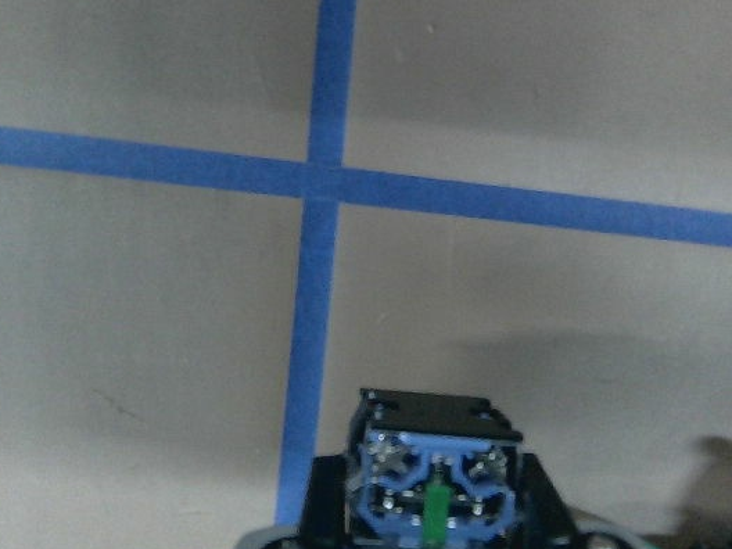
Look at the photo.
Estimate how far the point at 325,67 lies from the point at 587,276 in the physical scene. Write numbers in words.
Four inches.
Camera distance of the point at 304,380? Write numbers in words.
Eight inches.
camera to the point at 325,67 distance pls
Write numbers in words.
Seven inches.
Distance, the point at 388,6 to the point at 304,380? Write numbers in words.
Four inches.
